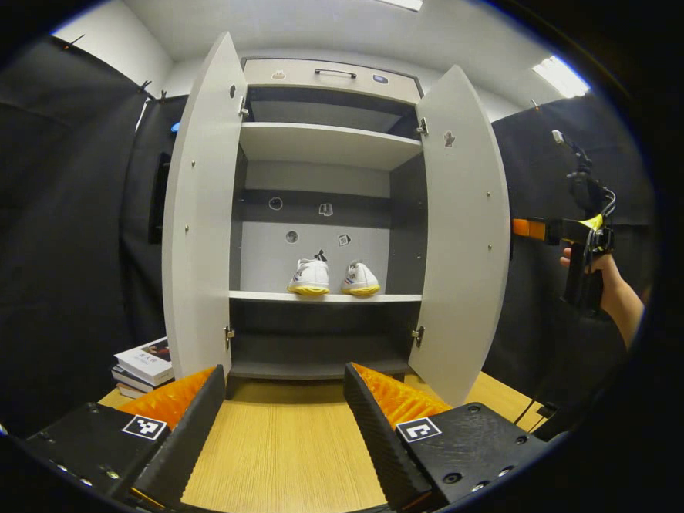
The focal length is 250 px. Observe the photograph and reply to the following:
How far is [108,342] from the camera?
57.5cm

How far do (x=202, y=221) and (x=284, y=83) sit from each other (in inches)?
18.17

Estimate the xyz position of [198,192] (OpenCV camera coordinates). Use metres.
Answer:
(-0.189, -0.101, 0.281)

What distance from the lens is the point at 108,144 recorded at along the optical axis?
0.539 m

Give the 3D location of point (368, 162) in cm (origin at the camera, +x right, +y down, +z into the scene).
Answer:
(9.2, -33.0, 71.8)

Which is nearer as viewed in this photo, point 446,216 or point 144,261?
point 446,216

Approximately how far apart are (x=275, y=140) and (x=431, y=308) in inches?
23.95

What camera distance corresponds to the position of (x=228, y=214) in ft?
1.506

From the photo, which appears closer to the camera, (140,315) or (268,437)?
(268,437)

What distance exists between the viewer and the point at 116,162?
2.007ft

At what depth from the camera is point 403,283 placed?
69.3cm

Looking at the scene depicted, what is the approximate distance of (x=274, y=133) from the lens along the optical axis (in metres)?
0.520

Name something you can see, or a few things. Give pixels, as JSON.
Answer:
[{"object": "wooden table", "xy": [281, 452]}]

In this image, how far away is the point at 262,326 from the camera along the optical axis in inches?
31.81

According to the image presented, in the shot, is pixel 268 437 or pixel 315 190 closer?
pixel 268 437

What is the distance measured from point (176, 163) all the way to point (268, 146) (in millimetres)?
451

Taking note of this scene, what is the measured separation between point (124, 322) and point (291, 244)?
81.6 centimetres

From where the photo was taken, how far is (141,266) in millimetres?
756
